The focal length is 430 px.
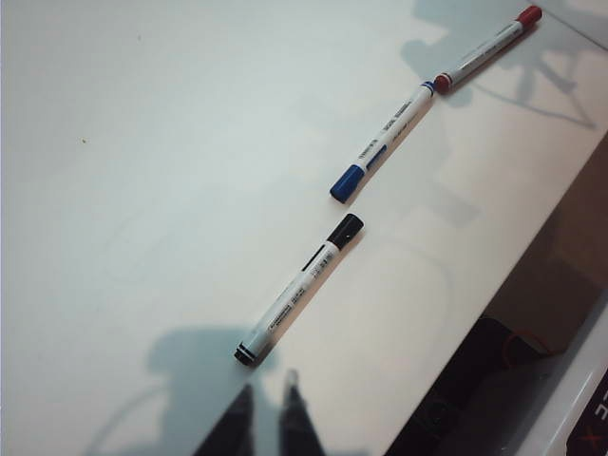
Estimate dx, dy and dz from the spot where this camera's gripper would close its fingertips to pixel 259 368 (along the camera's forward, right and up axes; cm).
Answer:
(22.8, -3.0, -6.6)

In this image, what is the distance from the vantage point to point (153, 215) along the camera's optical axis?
1.174 feet

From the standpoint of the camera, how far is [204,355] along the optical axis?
32.4 cm

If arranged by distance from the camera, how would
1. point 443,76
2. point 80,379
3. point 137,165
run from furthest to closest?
point 443,76 → point 137,165 → point 80,379

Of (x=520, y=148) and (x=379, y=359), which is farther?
(x=520, y=148)

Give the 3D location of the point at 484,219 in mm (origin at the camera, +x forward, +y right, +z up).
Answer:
(371, 147, 8)

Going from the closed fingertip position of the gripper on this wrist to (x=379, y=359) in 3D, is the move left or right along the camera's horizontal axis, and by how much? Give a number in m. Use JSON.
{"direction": "right", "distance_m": 0.061}

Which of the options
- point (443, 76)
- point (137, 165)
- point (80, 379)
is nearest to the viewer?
point (80, 379)

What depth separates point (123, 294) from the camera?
13.21 inches

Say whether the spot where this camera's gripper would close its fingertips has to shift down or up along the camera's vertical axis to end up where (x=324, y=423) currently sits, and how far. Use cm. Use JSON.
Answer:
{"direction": "down", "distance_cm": 10.2}

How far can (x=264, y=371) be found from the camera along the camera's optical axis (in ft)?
1.057

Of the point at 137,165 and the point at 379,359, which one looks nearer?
the point at 379,359

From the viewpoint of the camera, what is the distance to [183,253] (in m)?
0.349

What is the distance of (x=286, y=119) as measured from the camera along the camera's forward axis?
39.5cm

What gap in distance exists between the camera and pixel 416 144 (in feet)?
1.286

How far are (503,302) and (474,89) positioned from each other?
0.881m

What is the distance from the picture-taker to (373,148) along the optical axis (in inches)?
14.69

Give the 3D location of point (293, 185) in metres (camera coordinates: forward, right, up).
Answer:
(0.373, -0.017, 0.038)

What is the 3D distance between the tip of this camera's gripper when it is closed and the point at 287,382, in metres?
0.238

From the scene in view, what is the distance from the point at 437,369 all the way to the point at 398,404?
1.58 inches

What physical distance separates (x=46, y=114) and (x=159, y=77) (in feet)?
0.338

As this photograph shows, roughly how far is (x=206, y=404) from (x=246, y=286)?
0.089 meters

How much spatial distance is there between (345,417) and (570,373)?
18.1 centimetres

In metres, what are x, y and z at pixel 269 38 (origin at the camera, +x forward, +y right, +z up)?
(0.423, -0.042, 0.186)

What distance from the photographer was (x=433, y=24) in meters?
0.439

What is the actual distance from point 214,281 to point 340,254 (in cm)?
10.4

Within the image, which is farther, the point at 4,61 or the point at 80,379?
the point at 4,61
